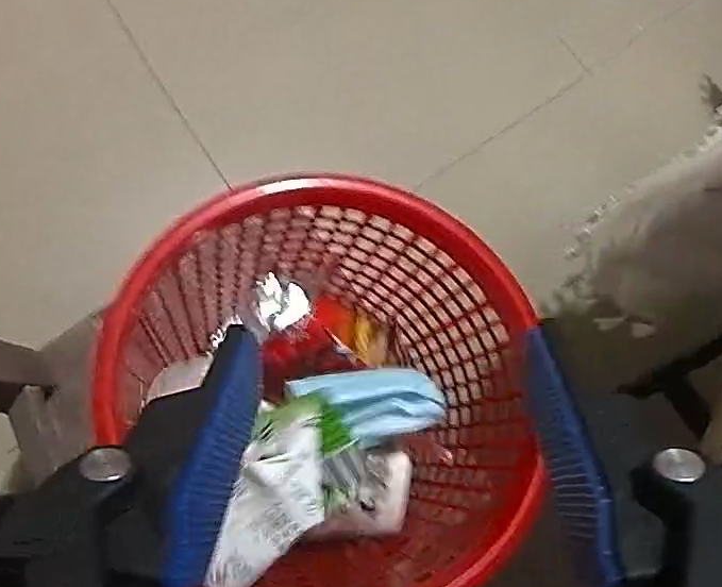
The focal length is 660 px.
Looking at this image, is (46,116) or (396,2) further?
(396,2)

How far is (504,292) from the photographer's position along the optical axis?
31.4 centimetres

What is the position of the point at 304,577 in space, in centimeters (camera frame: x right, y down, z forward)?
(-2.9, 14.4, 30.6)

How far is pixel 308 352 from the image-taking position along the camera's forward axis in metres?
0.323

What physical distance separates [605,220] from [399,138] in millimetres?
378

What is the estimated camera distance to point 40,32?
0.719 metres

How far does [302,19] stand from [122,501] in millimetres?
860

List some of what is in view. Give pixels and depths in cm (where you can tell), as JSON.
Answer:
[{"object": "red mesh basket", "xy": [479, 258]}, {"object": "blue face mask", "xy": [383, 397], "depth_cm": 31.1}]

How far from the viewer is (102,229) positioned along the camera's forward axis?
69.0 centimetres

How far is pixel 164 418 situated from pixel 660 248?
15.64 inches

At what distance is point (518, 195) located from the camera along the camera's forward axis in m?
0.869

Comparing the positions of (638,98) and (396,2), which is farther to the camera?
(638,98)

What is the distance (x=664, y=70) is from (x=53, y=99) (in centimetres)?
100.1

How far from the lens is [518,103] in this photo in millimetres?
913

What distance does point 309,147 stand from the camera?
79.2 centimetres

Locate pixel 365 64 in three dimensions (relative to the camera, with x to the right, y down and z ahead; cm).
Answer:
(0.4, -30.9, 84.9)

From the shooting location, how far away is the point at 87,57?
0.732 meters

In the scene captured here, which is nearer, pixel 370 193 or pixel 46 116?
pixel 370 193
